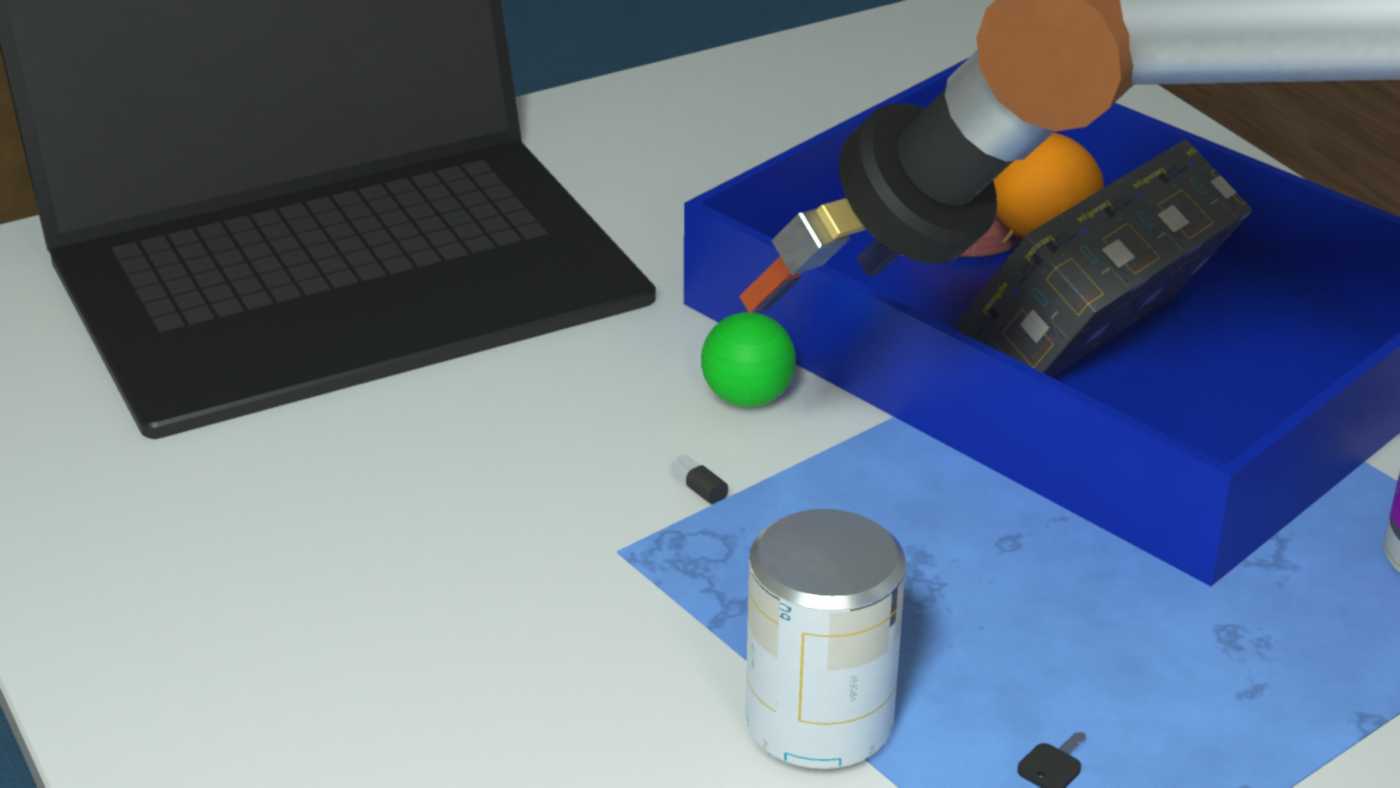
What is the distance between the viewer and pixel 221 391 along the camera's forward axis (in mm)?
1344

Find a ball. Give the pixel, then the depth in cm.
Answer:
(748,359), 131.8 cm

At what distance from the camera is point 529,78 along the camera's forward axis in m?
3.497

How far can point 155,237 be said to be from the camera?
58.51 inches

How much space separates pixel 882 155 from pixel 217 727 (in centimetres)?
43.5

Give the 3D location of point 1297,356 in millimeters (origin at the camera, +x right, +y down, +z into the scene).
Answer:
(370, -23, 1395)

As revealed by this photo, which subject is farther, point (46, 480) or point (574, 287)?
point (574, 287)

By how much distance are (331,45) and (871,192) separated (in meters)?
0.573

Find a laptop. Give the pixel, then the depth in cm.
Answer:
(293,195), 153.5 cm

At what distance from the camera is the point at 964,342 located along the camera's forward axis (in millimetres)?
1276

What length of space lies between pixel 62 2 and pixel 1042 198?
0.632 meters

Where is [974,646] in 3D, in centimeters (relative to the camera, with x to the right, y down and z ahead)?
(14.3, 13.2, 117.7)

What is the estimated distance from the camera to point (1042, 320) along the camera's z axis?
1314 mm

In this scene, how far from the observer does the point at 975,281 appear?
4.804 ft

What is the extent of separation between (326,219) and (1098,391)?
52.4 centimetres

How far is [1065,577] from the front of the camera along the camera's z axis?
122.4cm

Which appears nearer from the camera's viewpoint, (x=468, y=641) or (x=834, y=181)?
(x=468, y=641)

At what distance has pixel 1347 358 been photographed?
1.394 metres

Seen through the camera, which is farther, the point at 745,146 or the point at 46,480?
the point at 745,146
